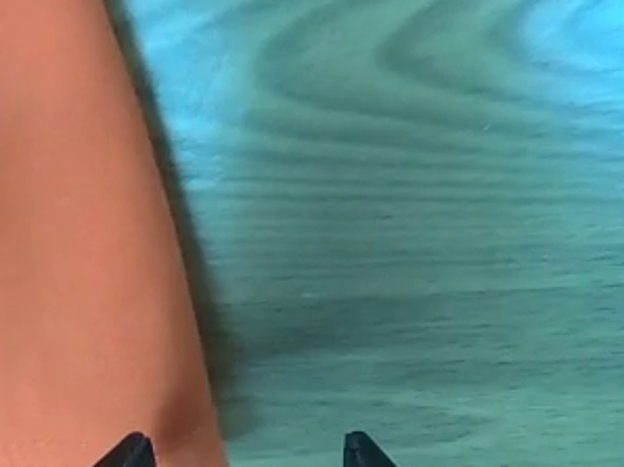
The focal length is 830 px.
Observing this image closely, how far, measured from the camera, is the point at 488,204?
0.140 m

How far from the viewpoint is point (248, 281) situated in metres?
0.153

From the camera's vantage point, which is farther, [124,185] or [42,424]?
[42,424]

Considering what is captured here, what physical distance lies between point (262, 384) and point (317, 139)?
5.4 cm

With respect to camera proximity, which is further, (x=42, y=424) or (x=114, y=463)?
(x=42, y=424)

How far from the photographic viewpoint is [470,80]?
0.130 metres

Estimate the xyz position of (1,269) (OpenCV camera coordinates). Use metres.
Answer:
(-0.059, 0.007, 0.153)

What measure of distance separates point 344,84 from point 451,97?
0.055ft

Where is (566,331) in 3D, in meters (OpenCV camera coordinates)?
(0.046, 0.018, 0.150)

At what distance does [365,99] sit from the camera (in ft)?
0.439

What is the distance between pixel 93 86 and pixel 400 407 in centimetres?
8.4

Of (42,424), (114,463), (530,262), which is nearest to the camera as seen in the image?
(114,463)

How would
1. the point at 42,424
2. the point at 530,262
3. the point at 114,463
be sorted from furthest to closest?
the point at 42,424 > the point at 530,262 > the point at 114,463

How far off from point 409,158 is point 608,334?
49mm

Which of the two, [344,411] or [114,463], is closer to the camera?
[114,463]

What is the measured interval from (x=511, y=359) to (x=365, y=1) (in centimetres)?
7.0

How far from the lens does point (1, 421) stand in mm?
165

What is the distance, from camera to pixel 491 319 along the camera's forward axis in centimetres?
15.0

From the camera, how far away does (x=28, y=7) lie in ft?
0.429

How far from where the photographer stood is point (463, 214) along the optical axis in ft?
0.463

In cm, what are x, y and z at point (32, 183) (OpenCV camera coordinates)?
(-4.9, -0.9, 14.5)

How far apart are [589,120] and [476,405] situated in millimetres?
59

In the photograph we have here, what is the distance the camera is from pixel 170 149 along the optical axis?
14.2 centimetres
